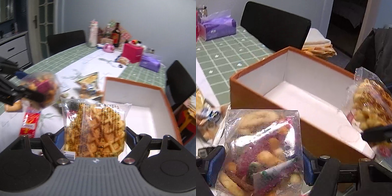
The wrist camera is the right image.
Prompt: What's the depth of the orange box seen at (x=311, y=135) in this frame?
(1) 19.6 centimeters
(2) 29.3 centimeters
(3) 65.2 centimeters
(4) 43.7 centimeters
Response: 2

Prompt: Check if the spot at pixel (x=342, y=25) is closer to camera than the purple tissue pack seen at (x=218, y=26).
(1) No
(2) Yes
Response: 1

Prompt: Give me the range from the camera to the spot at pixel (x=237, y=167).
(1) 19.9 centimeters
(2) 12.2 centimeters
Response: 2

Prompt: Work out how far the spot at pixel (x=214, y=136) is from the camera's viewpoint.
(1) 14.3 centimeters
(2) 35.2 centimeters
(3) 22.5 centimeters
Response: 2

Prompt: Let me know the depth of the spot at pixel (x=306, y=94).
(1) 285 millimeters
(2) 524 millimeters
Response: 2

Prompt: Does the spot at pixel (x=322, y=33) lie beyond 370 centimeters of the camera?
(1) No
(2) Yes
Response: 1

